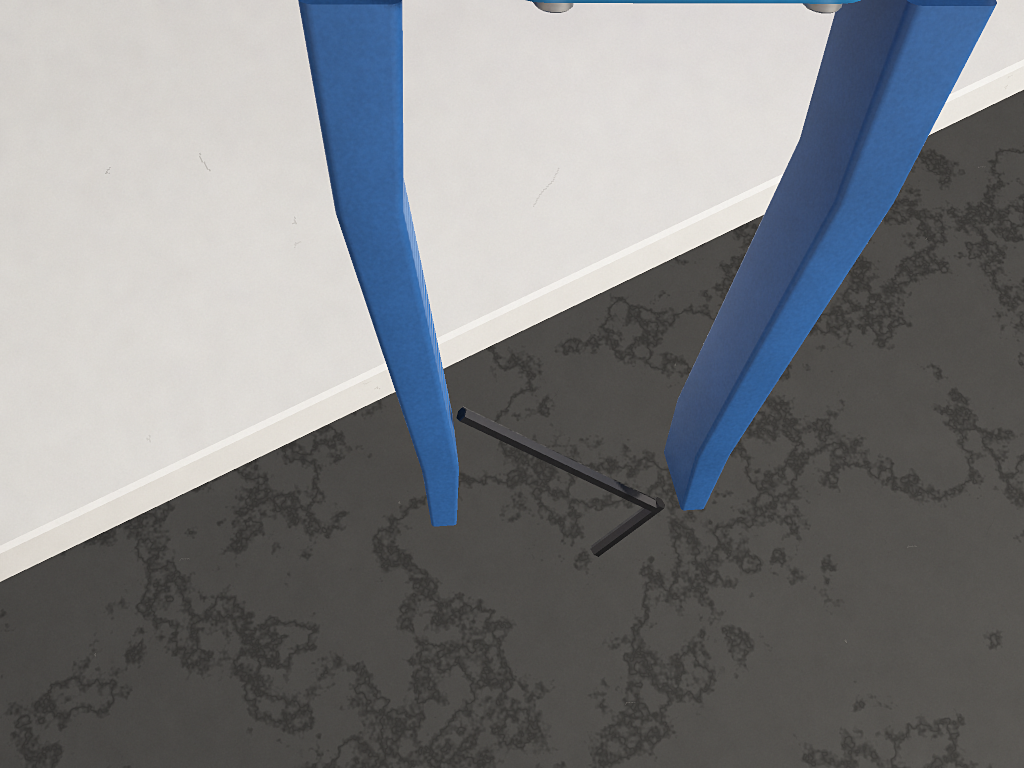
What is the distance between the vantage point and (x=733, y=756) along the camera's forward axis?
3.878 ft

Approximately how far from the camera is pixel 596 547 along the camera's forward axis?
247mm

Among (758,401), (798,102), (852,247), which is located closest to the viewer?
(852,247)

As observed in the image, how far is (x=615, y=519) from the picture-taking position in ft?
4.18

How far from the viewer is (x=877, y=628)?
1.23m

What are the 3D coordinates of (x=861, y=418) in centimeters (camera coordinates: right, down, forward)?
(43.3, 4.3, 132.0)

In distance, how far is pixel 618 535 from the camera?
244 millimetres

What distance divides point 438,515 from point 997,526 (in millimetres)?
1220

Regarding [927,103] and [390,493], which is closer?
[927,103]

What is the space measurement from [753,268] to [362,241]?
2.96 inches

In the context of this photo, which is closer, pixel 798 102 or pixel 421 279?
pixel 421 279

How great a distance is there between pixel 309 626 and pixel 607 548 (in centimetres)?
104.5

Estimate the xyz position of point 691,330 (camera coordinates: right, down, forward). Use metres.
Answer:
(0.229, -0.068, 1.361)

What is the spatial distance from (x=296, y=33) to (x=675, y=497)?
0.92 m

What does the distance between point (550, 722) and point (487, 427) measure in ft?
3.45

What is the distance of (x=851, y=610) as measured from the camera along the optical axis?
123.8 centimetres

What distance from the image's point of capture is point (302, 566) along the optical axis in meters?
1.25

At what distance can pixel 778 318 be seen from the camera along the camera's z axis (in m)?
0.19

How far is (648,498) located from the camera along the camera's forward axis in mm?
236

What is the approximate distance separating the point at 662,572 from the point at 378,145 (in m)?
1.15

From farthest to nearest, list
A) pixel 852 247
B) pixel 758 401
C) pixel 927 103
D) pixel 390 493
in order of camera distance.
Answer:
pixel 390 493 → pixel 758 401 → pixel 852 247 → pixel 927 103

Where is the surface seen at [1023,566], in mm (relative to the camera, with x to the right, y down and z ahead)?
(603, 215, 1256)

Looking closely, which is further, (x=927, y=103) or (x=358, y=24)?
(x=927, y=103)
